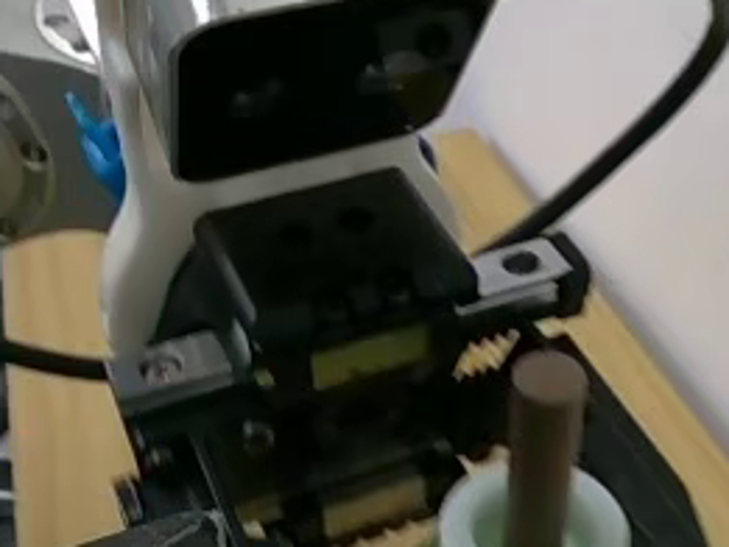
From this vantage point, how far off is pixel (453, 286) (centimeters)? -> 16.8 centimeters
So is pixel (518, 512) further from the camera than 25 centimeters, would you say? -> No
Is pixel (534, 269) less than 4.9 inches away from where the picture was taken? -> No
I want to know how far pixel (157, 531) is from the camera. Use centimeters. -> 9.4 centimeters
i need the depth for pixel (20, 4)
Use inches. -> 9.8 inches
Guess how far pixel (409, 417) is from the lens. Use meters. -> 0.185 meters
